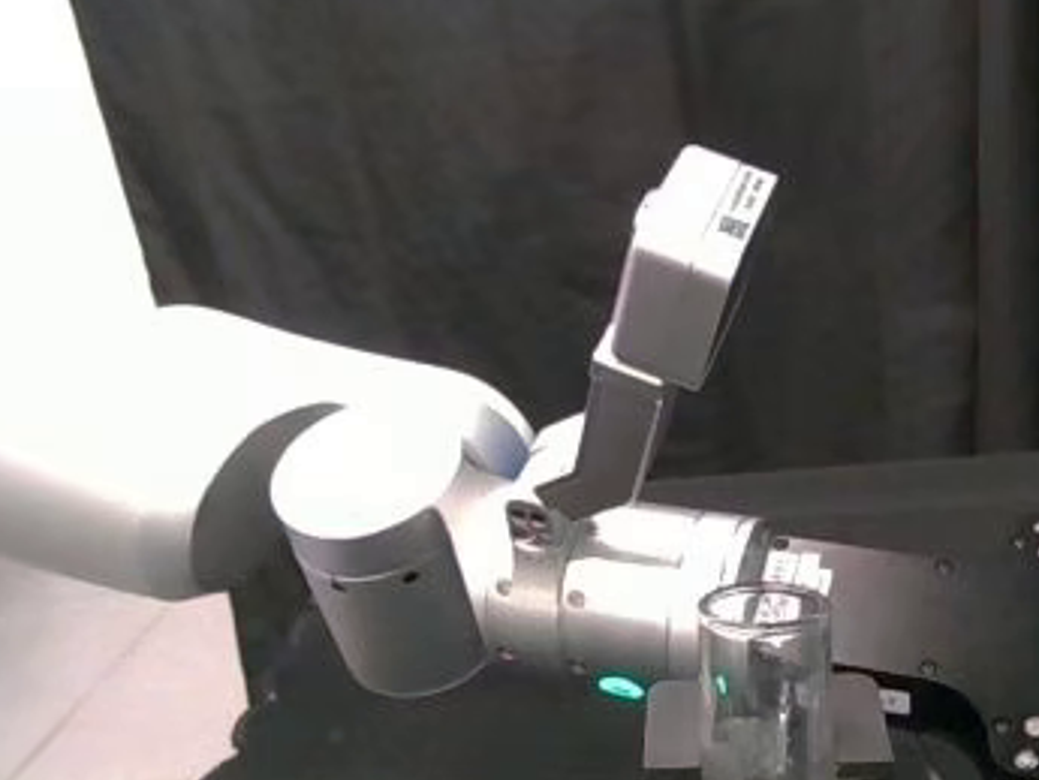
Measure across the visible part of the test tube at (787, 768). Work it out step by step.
True span: about 1.6 cm
Edge pixels: (703, 772), (835, 767)
Apparent span = sqrt((835 - 703)^2 + (772 - 767)^2) = 132 px
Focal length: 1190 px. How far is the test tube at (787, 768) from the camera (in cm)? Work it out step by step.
Distance from the camera = focal length * true span / apparent span = 1190 * 1.6 / 132 = 14.4 cm
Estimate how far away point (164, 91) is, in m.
1.27
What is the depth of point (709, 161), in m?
0.27
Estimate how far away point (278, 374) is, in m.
0.41
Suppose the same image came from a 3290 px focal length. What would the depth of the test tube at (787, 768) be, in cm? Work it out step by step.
Distance from the camera = focal length * true span / apparent span = 3290 * 1.6 / 132 = 39.9 cm
